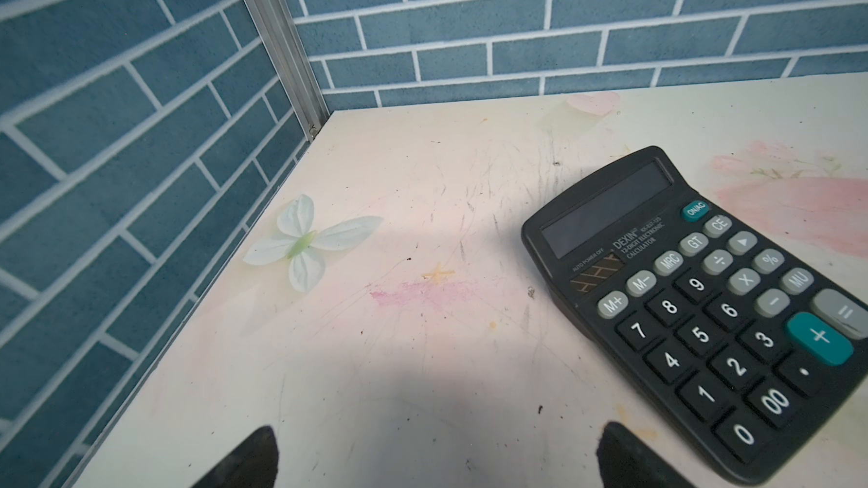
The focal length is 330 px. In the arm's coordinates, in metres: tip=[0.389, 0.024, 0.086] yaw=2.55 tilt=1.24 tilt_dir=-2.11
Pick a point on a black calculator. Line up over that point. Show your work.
Black calculator: at (705, 308)
Going straight down, the gripper lands at: (459, 485)
Offset right in the image ≈ 0.130 m
Offset up in the image ≈ 0.063 m
Image right, in the arm's axes = (cos(yaw), sin(yaw)) = (cos(2.55), sin(2.55)) = (-0.830, 0.558)
Image up, in the arm's axes = (-sin(yaw), cos(yaw)) = (-0.558, -0.830)
Move = offset right × image right + offset up × image up = 0.130 × (-0.830, 0.558) + 0.063 × (-0.558, -0.830) = (-0.143, 0.020) m
Goal = tip + move = (0.389, 0.024) + (-0.143, 0.020) = (0.246, 0.044) m
Distance to move = √((-0.143)² + 0.020²) = 0.144 m
Lined up before the move (within 0.02 m)? 0.144 ≥ 0.02, so no
